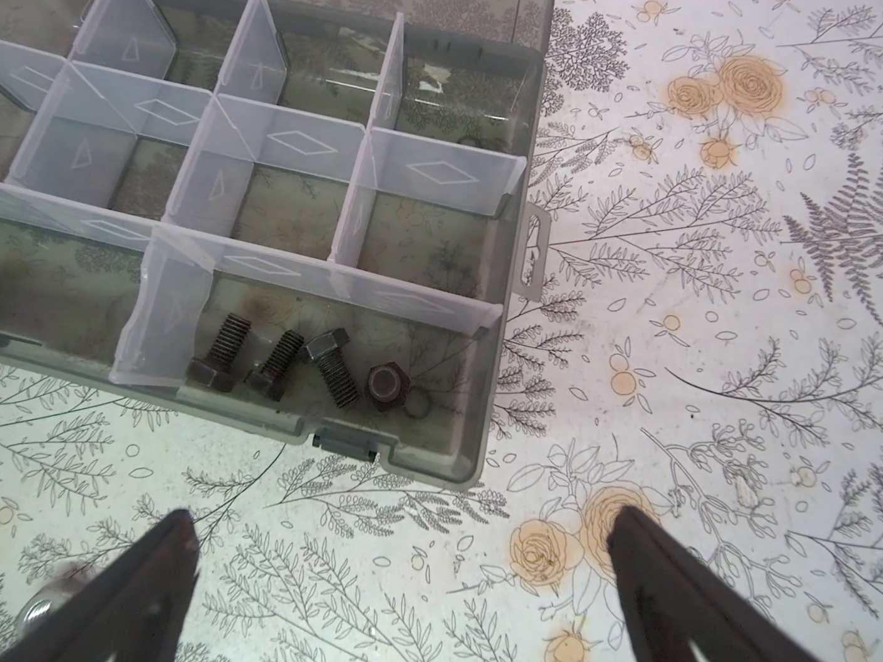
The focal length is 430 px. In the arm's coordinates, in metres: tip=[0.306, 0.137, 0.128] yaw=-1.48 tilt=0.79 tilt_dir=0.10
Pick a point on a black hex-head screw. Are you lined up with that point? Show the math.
Black hex-head screw: at (262, 379)
Spot straight below the gripper: (402, 486)
Gap right in the picture: about -0.065 m
Gap up in the picture: about 0.045 m
Picture right, in the arm's axes = (cos(yaw), sin(yaw)) = (cos(-1.48), sin(-1.48)) = (0.091, -0.996)
Picture up, in the arm's axes = (-sin(yaw), cos(yaw)) = (0.996, 0.091)
Move = gap right * picture right + gap up * picture up = -0.065 * (0.091, -0.996) + 0.045 * (0.996, 0.091) = (0.039, 0.069) m
New position = tip + move = (0.306, 0.137) + (0.039, 0.069) = (0.345, 0.206) m
Length of the move = sqrt(0.039^2 + 0.069^2) = 0.079 m
Lined up (within 0.02 m)? 0.079 >= 0.02, so no
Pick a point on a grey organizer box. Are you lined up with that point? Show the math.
Grey organizer box: at (208, 277)
Spot straight below the gripper: (402, 486)
Gap right in the picture: about -0.101 m
Gap up in the picture: about 0.096 m
Picture right, in the arm's axes = (cos(yaw), sin(yaw)) = (cos(-1.48), sin(-1.48)) = (0.091, -0.996)
Picture up, in the arm's axes = (-sin(yaw), cos(yaw)) = (0.996, 0.091)
Move = gap right * picture right + gap up * picture up = -0.101 * (0.091, -0.996) + 0.096 * (0.996, 0.091) = (0.086, 0.109) m
New position = tip + move = (0.306, 0.137) + (0.086, 0.109) = (0.392, 0.246) m
Length of the move = sqrt(0.086^2 + 0.109^2) = 0.139 m
Lined up (within 0.02 m)? 0.139 >= 0.02, so no
